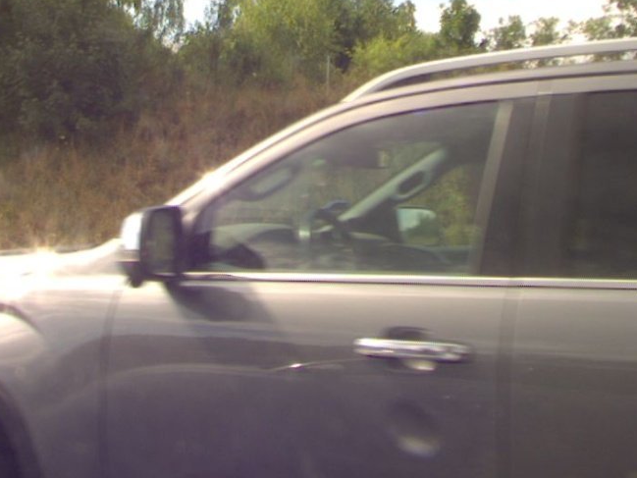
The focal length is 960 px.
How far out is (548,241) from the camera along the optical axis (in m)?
2.20

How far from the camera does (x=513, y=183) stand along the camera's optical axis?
260cm

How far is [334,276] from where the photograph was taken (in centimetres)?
259

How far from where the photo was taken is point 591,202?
220 cm

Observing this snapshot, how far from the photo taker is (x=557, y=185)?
7.49 feet

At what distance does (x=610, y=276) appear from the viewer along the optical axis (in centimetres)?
218

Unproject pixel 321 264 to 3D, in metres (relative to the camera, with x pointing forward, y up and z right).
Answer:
(3.06, -0.07, 0.00)

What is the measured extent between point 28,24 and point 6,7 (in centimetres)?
407

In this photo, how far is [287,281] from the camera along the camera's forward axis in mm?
2895

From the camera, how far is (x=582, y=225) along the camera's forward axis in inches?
85.7

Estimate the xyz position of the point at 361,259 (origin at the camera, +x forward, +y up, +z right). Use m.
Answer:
(2.74, -0.05, 0.12)

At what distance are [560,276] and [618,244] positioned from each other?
0.45 ft

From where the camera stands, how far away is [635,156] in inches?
87.2

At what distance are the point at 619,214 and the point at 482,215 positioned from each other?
29 cm

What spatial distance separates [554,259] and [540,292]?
3.0 inches

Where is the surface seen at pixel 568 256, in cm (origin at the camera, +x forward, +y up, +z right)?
(218, -3, 54)
